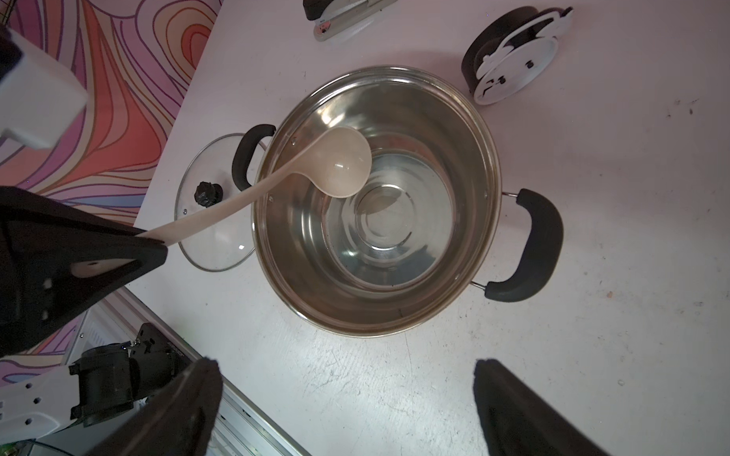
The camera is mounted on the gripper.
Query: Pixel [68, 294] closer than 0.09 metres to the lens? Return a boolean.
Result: false
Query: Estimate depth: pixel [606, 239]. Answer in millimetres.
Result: 295
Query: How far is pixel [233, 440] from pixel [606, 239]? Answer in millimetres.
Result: 553
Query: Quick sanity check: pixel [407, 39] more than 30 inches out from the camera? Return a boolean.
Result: false
